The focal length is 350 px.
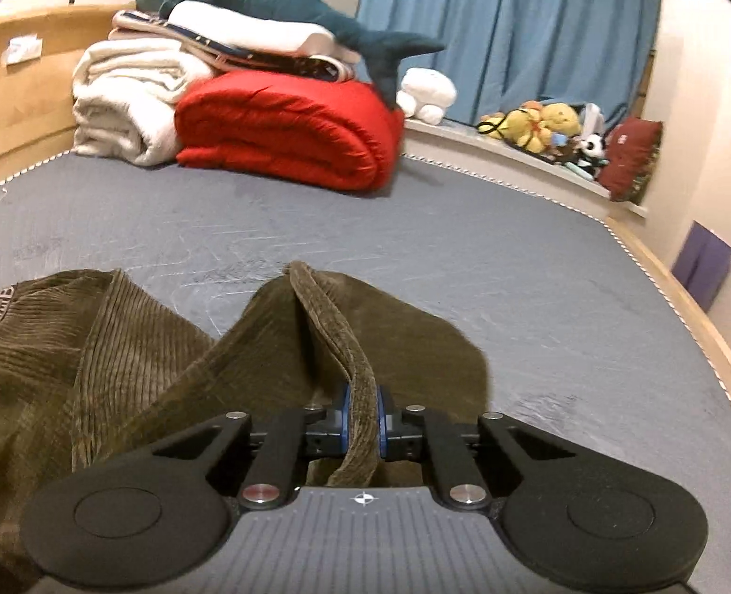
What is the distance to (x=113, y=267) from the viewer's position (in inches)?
17.05

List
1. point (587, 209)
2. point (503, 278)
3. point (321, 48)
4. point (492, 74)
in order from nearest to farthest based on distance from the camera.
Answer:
point (503, 278), point (321, 48), point (587, 209), point (492, 74)

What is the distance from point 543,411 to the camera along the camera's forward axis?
0.350 meters

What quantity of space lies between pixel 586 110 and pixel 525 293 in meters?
1.461

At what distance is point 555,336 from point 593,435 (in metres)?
0.187

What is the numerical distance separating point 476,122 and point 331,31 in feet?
3.763

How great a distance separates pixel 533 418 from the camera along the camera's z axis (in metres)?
0.339

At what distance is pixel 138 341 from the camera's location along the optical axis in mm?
292

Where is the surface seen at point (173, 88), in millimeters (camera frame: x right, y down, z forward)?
(-555, -611, 769)

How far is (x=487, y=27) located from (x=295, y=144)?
4.996ft

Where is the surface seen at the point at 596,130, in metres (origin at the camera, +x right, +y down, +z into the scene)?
(1.118, -0.825, 1.286)

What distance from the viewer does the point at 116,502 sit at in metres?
0.043

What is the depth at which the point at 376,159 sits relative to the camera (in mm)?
784

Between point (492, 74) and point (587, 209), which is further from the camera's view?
point (492, 74)

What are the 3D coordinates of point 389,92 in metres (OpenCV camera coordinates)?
(0.066, -0.573, 0.856)

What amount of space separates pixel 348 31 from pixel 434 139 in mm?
570

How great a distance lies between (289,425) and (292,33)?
95.8cm

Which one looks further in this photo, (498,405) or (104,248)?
(104,248)

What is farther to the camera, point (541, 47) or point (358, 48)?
point (541, 47)

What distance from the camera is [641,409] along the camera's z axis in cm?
36.6

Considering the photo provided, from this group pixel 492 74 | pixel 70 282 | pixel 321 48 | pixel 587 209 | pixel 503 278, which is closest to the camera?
pixel 70 282

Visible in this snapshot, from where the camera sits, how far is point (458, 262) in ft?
2.029

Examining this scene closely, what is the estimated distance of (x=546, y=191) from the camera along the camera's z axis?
1.211m
